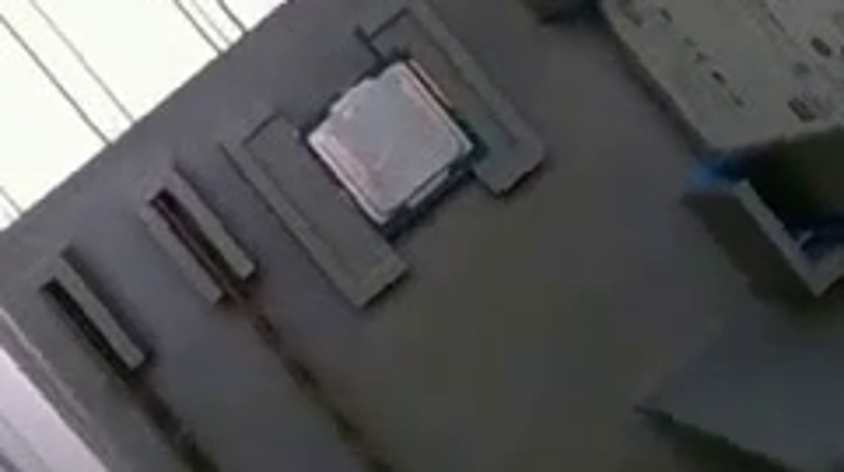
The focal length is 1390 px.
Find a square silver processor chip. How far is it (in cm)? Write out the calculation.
Position in the image: (390, 141)
Opposite edges: (352, 91), (429, 195)
Size in pixels = sqrt((429 - 352)^2 + (195 - 91)^2) = 129 px
Real size ≈ 3.3 cm
Distance from the camera = focal length * real size / size in pixels = 1390 * 3.3 / 129 = 35.6 cm
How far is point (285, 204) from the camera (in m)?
0.359
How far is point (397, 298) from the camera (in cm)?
36.8
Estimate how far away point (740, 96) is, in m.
0.321
